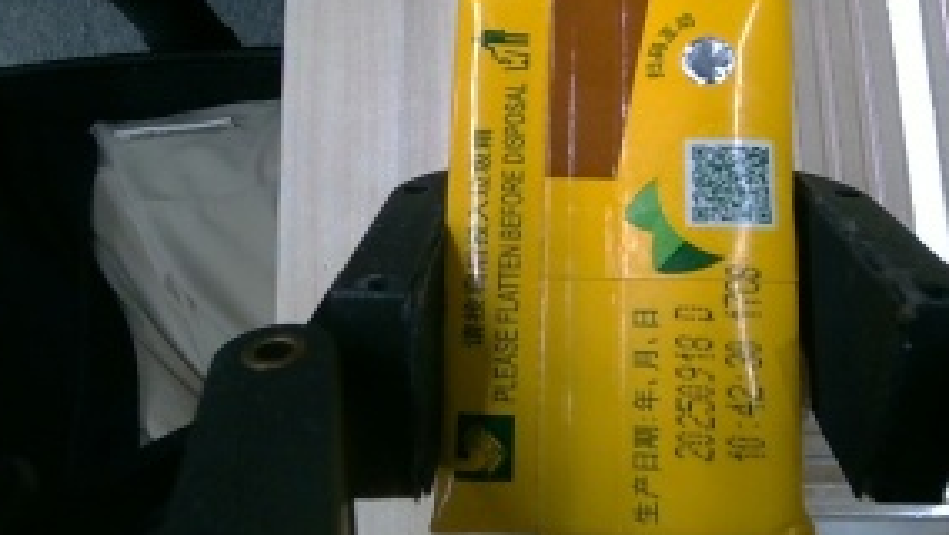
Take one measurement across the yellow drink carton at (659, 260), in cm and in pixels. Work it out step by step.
Physical span ≈ 3.3 cm
Opposite edges: (446, 260), (796, 260)
Span in pixels = 796 - 446 = 350 px
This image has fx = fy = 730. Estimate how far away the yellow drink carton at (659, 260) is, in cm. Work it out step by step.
Distance from the camera = focal length × physical span / span in pixels = 730 × 3.3 / 350 = 6.9 cm
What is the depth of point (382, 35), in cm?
21.4
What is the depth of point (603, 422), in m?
0.07
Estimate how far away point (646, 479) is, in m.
0.06
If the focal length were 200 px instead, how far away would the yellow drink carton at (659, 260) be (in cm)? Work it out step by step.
Distance from the camera = focal length × physical span / span in pixels = 200 × 3.3 / 350 = 1.9 cm
